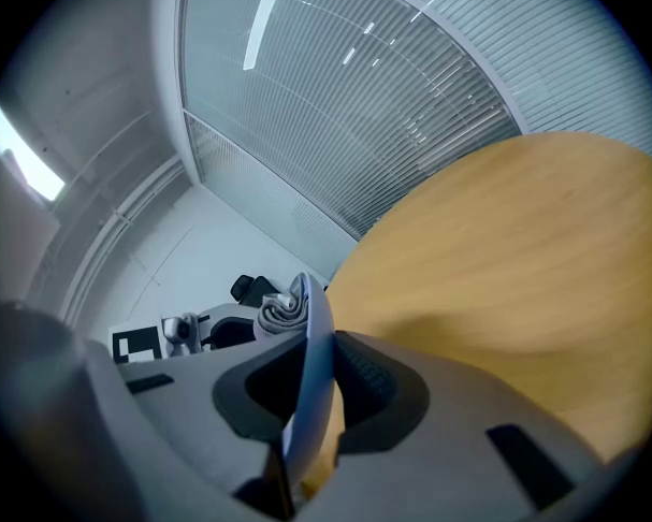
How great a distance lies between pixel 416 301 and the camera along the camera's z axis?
0.278m

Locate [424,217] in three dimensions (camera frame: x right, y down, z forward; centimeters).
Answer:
(28.5, -12.4, 41.7)

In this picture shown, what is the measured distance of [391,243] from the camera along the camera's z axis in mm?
492

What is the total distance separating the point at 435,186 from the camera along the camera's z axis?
0.459m

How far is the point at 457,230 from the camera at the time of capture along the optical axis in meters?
0.285

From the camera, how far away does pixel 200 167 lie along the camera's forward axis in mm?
1381

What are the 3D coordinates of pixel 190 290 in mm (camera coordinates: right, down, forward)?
(-1725, 392, 1728)

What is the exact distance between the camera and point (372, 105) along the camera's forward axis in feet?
1.467

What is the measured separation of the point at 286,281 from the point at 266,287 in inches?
10.37

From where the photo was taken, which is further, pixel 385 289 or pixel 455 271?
pixel 385 289

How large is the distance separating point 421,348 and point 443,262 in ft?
0.543

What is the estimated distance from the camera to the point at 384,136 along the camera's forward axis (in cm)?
53.4

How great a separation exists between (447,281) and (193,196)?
2763mm

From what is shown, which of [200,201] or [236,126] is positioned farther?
[200,201]

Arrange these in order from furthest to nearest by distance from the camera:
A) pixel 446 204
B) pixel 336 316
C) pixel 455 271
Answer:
1. pixel 336 316
2. pixel 446 204
3. pixel 455 271

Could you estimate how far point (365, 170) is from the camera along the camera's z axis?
709mm

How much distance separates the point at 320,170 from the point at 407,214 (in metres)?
0.563

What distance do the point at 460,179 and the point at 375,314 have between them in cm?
45.2

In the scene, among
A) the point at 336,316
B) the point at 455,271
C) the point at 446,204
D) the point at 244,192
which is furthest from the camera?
the point at 244,192

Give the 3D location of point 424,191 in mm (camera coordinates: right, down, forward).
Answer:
(355, -247, 501)

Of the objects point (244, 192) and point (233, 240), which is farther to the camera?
point (233, 240)

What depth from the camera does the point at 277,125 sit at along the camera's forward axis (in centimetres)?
68.1

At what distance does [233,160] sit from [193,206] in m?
1.322
